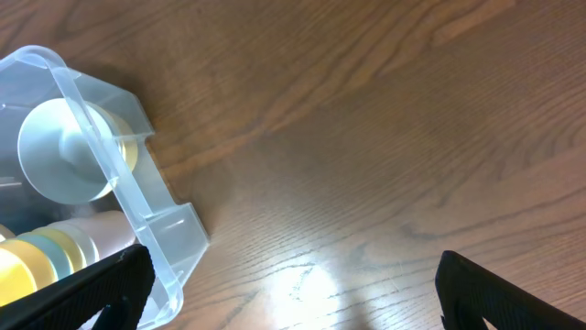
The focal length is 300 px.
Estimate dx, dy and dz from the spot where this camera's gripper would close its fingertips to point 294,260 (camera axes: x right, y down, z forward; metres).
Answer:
(0.006, 0.093, 0.298)

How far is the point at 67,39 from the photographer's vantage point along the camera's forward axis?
0.391 metres

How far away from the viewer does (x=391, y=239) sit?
1.237 feet

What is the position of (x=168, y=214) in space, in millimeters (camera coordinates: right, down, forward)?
(-138, 57, 335)

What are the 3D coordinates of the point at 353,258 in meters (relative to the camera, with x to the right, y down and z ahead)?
(0.082, 0.123, 0.384)

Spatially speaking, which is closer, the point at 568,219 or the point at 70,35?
the point at 568,219

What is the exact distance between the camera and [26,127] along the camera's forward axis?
0.328 meters

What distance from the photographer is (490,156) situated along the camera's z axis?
35.5 cm

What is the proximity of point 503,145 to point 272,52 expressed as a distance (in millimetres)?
300

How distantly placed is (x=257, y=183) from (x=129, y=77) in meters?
0.219

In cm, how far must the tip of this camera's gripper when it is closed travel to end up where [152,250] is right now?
21.4

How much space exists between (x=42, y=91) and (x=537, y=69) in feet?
1.802

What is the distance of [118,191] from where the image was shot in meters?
0.259

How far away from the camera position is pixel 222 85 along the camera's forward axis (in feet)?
1.238

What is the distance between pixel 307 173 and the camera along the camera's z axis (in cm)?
37.9

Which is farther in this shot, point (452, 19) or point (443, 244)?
point (443, 244)

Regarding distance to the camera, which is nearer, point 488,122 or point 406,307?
point 488,122

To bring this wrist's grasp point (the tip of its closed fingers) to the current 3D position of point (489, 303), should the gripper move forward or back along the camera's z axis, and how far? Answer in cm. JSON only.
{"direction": "back", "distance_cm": 2.5}

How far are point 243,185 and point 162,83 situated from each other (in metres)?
0.169

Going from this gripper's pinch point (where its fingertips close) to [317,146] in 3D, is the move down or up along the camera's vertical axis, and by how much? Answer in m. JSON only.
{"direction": "up", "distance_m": 0.057}

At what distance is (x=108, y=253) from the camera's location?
1.108 feet

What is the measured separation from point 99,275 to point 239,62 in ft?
1.109

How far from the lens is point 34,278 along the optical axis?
0.811 feet

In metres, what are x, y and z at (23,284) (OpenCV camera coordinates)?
(-0.221, 0.100, 0.244)

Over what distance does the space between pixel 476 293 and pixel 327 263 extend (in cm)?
32.9
